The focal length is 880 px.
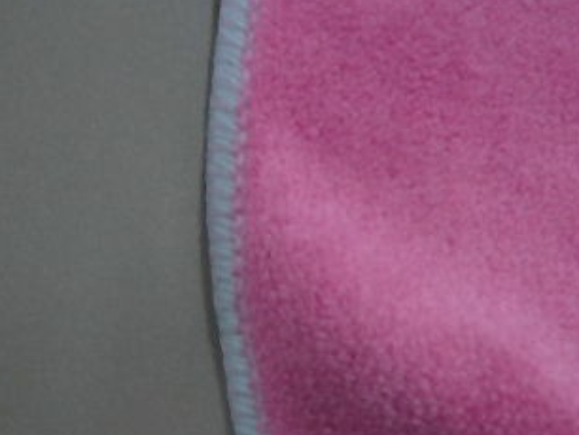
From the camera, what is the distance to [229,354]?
0.171 m

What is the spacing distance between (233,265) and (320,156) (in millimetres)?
29

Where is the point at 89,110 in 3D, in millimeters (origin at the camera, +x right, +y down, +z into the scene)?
(-38, -20, 172)

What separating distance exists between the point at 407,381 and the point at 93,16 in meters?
0.094

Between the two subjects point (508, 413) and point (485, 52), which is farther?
point (485, 52)

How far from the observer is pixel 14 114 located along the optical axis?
6.62 inches

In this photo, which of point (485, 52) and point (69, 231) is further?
point (485, 52)

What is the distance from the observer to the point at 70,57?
173 millimetres

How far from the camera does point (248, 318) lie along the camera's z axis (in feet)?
0.563

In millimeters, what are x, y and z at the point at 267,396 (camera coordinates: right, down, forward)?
(-4, 35, 172)

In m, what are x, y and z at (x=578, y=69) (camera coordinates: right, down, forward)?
(0.067, -0.034, 0.202)

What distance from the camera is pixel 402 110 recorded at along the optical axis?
188 mm

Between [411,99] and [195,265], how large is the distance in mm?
59

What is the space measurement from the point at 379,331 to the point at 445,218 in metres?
0.031

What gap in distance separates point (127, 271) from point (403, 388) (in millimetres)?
58

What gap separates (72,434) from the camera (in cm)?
16.3

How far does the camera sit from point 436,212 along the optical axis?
18.6 cm

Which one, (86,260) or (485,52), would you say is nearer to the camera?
(86,260)

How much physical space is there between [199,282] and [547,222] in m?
0.078

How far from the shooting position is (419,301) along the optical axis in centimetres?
17.6

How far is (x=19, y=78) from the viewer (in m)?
0.170
